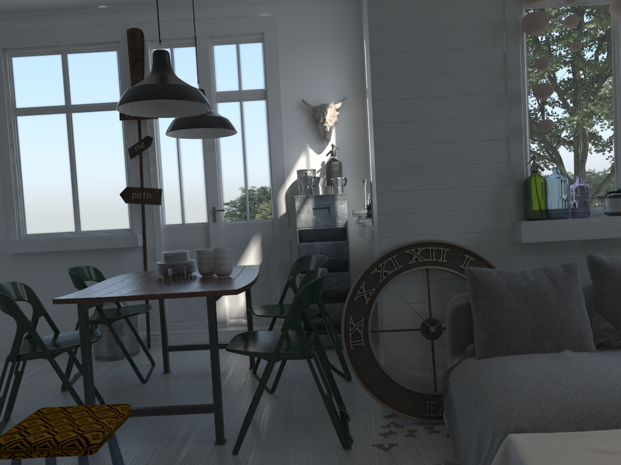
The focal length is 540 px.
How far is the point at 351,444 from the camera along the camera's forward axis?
10.2ft

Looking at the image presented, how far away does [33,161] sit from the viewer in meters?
5.95

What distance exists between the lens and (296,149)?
19.1ft

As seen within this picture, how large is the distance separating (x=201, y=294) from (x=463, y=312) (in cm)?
150

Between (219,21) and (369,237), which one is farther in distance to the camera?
(219,21)

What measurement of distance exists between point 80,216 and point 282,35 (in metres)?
2.97

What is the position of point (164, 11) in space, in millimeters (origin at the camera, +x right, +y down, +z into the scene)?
(-1573, -2479, 5776)

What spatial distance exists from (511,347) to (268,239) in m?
3.50

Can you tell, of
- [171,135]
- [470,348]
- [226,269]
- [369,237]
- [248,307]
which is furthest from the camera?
[171,135]

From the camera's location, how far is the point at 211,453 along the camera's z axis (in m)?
3.09

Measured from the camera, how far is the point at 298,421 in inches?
138

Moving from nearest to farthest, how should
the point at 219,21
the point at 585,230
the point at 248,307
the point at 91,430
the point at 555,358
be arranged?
the point at 91,430, the point at 555,358, the point at 585,230, the point at 248,307, the point at 219,21

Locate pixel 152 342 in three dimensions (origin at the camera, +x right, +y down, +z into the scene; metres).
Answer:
(-1.71, 1.09, 5.81)

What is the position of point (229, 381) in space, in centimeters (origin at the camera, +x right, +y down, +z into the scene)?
(-67, 115, 442)

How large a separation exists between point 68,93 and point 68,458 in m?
4.19

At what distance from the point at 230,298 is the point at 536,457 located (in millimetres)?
4871

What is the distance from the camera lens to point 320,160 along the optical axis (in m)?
5.83

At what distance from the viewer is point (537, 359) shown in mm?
2709

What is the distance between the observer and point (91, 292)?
3423mm

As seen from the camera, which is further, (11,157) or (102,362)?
(11,157)

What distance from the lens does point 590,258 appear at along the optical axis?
3.09 meters

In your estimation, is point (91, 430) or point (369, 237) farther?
point (369, 237)

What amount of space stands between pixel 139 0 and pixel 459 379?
5.03 meters
